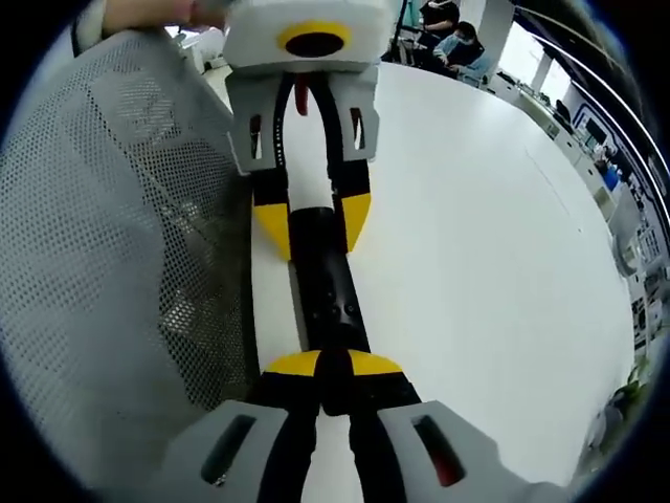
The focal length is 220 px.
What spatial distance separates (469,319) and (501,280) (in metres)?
0.065

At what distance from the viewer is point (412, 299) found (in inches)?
6.50

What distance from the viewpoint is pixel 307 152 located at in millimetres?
237

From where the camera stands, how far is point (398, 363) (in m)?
0.141

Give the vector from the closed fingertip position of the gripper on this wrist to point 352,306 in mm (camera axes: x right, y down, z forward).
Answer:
(2, -19, 21)

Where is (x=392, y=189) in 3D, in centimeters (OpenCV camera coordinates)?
(6.2, -6.6, 21.8)

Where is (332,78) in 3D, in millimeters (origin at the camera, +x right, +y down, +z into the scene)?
(0, -105, 103)

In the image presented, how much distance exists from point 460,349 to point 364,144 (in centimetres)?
17.2

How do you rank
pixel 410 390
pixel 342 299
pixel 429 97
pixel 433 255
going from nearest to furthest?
pixel 410 390 → pixel 342 299 → pixel 433 255 → pixel 429 97

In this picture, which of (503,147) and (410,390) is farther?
(503,147)

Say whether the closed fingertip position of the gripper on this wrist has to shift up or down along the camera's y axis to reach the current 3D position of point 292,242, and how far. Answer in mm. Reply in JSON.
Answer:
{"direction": "up", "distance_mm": 63}

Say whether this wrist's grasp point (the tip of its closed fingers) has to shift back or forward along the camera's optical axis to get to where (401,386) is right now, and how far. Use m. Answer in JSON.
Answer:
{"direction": "back", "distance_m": 0.055}

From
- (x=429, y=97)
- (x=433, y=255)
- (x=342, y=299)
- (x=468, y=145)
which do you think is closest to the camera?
(x=342, y=299)

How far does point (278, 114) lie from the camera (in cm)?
11.2

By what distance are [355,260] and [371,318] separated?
4.8cm

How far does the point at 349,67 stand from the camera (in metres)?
0.097

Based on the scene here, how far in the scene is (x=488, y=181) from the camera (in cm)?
24.8

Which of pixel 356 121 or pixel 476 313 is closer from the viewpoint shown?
pixel 356 121

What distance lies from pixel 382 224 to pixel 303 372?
147 mm

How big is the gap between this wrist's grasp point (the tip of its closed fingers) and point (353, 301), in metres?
0.032

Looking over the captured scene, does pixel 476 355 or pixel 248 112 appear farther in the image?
pixel 476 355

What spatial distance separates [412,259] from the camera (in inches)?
7.15

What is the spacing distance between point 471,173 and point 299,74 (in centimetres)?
25.9

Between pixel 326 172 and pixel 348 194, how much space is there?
9.1 cm

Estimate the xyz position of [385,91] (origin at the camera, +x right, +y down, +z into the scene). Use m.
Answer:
(0.110, -0.332, 0.359)

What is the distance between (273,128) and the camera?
11.4cm

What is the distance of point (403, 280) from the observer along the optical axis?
17.2 centimetres
